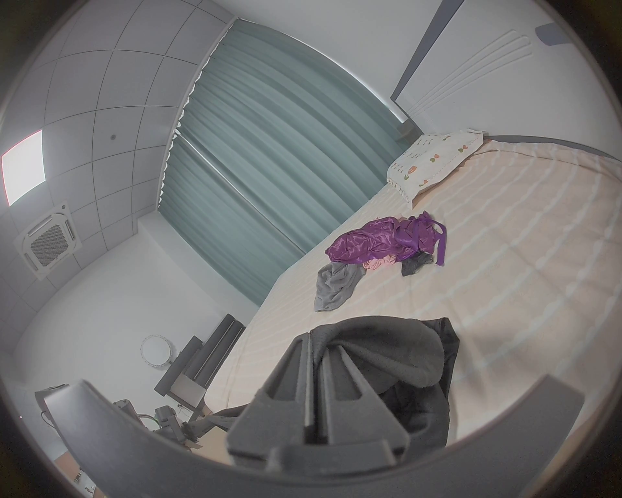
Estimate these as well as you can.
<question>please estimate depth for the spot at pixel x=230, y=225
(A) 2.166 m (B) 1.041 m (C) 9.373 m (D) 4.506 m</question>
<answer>(A)</answer>
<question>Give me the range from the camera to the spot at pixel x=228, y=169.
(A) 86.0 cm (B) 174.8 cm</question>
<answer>(B)</answer>
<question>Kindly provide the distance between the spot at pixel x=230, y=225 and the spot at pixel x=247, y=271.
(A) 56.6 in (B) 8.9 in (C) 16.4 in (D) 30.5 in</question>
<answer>(D)</answer>
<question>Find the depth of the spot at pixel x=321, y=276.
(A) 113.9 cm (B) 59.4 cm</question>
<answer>(B)</answer>
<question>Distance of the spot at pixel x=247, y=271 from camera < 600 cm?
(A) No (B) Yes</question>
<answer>(B)</answer>
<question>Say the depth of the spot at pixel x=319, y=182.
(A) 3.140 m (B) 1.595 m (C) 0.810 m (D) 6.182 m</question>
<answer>(B)</answer>
